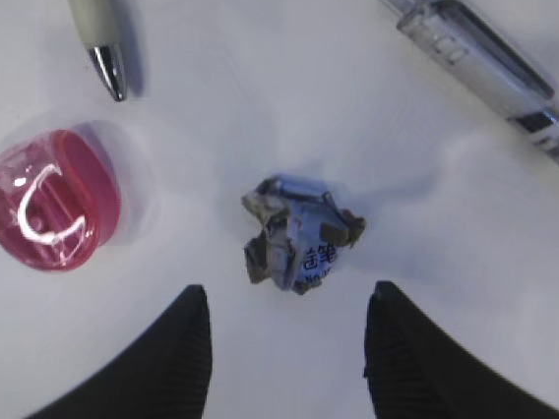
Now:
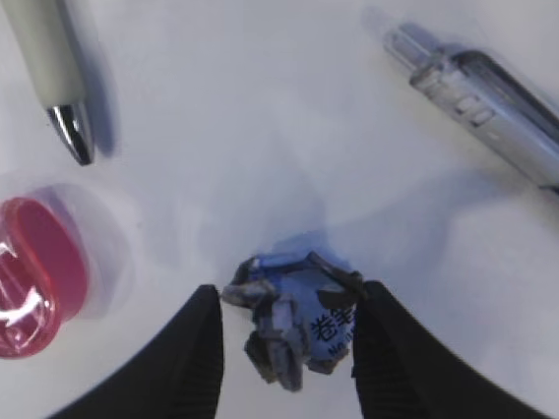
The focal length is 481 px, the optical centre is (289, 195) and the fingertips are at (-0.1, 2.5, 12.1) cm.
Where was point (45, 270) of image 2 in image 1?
[88, 192]
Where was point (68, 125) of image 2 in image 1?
[107, 64]
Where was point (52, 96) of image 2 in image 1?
[93, 38]
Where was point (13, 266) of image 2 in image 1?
[60, 190]
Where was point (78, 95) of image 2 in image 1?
[114, 38]
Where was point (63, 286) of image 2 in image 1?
[101, 211]
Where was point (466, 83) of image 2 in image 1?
[444, 26]
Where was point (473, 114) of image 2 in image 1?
[449, 53]
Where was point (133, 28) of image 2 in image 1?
out of view
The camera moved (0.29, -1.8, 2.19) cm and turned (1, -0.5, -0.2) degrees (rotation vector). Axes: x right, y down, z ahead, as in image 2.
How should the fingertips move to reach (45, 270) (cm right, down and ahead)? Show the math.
In image 1: (88, 192)
Lens distortion: small
Corrected for the turn = (88, 192) rotated by (-1, 0.5, 0.2) degrees = (93, 200)
Parallax in y = 200 - 270 = -70 px
Pixels from centre = 200 - 195 = 5 px
Depth = (focal length · move down - pixels from centre · move ahead) / parallax = (481 · (-1.8) - 5 · 2.19) / (-70) = (-865.8 - 10.95) / (-70) = -876.75 / (-70) = 12.5 cm
Right of the camera = (x - centre x) · depth / focal length = (45 - 289) · 12.5 / 481 = -6.3 cm
Down from the camera = (y - centre y) · depth / focal length = (270 - 195) · 12.5 / 481 = 1.9 cm
From the fingertips = (right, down, depth) - fingertips = (-6.3, 1.9, 12.5) - (-0.1, 2.5, 12.1) = (-6.2, -0.6, 0.4) cm
Would closing now pinch that exact spot? no
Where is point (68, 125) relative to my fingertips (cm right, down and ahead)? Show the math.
In image 1: (107, 64)
Lens distortion: small
Corrected for the turn = (107, 64) rotated by (-1, 0.5, 0.2) degrees = (113, 73)
Parallax in y = 73 - 125 = -52 px
Pixels from centre = 73 - 195 = -122 px
Depth = (focal length · move down - pixels from centre · move ahead) / parallax = (481 · (-1.8) - (-122) · 2.19) / (-52) = (-865.8 - (-267.18)) / (-52) = -598.62 / (-52) = 11.5 cm
Right of the camera = (x - centre x) · depth / focal length = (68 - 289) · 11.5 / 481 = -5.3 cm
Down from the camera = (y - centre y) · depth / focal length = (125 - 195) · 11.5 / 481 = -1.7 cm
From the fingertips = (right, down, depth) - fingertips = (-5.3, -1.7, 11.5) - (-0.1, 2.5, 12.1) = (-5.2, -4.2, -0.6) cm
Would closing now pinch that exact spot? no
